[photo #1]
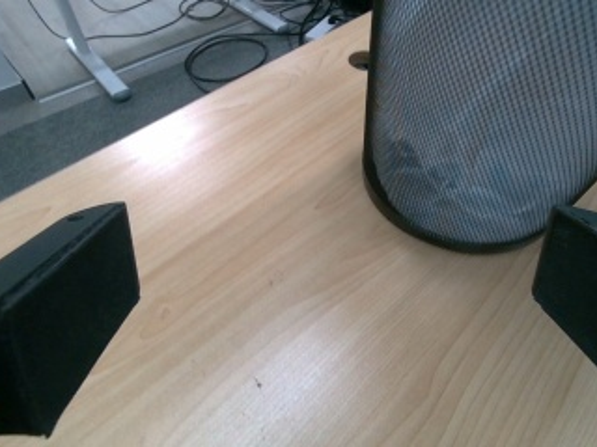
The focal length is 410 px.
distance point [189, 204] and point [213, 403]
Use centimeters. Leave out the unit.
18.1
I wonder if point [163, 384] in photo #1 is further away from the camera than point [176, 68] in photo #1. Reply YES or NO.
NO
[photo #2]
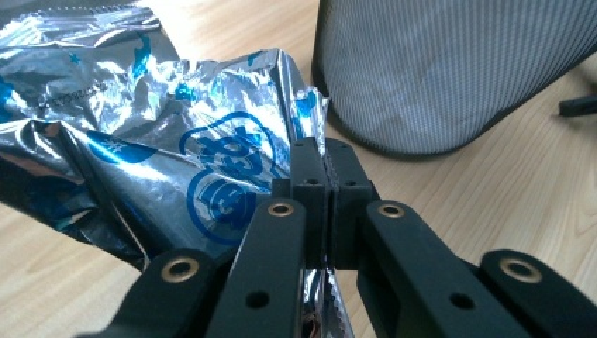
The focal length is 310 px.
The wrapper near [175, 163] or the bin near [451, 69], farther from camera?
bin
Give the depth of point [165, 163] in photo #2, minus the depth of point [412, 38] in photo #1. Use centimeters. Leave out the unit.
-13.5
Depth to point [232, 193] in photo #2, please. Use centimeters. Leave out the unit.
11.5
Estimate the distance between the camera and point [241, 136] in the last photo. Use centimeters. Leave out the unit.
13.3
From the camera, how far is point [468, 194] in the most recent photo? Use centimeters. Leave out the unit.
28.7
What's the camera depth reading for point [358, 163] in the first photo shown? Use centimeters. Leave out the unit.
41.0
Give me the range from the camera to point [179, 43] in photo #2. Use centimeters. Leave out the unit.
33.1
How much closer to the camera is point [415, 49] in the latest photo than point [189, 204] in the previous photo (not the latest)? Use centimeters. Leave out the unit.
18.2
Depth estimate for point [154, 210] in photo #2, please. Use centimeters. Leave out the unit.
10.5
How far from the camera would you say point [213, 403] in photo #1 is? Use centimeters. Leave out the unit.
27.2
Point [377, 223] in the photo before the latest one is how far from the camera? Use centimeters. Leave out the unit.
36.3
